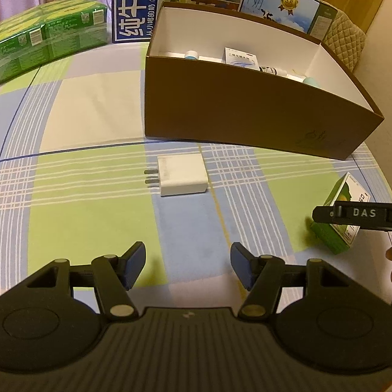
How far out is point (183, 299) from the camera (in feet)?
0.65

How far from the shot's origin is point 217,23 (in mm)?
332

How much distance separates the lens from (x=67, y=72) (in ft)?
1.06

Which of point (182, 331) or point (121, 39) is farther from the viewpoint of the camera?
point (121, 39)

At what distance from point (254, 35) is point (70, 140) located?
1.265ft

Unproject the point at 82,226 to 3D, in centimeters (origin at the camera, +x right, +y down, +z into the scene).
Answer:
(-11.8, 3.3, 21.4)

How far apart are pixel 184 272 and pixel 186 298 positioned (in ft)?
0.08

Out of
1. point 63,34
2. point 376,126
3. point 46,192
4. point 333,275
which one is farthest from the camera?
point 63,34

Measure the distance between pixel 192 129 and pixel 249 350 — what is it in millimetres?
256

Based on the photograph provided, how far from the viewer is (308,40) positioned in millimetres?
347

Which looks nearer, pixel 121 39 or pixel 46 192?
pixel 46 192

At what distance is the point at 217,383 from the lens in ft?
0.12

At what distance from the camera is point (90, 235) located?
212mm

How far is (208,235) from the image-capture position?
0.770 ft

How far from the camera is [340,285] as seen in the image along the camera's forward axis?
7.0cm

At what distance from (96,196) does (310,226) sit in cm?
26.1

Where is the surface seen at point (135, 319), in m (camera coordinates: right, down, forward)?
(-0.018, 0.037, 0.058)

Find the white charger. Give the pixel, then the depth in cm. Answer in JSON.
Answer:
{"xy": [180, 178], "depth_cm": 23.3}
